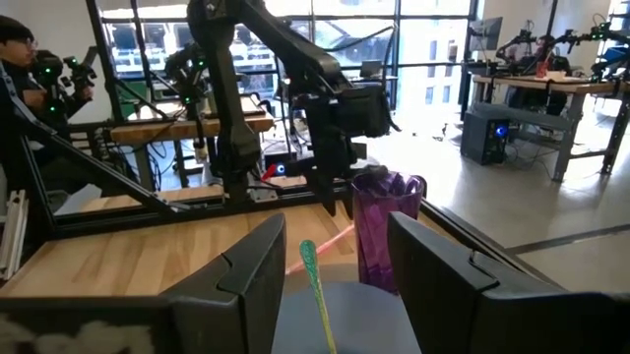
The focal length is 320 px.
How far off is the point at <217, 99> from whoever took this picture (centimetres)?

60.0 centimetres.

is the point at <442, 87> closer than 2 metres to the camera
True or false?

False

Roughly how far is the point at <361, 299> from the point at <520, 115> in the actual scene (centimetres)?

About 341.5 centimetres, straight-line.

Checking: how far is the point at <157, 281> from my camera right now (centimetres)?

It's roughly 47.6 centimetres from the lens.

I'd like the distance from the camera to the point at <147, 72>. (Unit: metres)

It's about 2.262 metres away.

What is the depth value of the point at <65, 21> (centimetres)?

Around 307.8 centimetres.

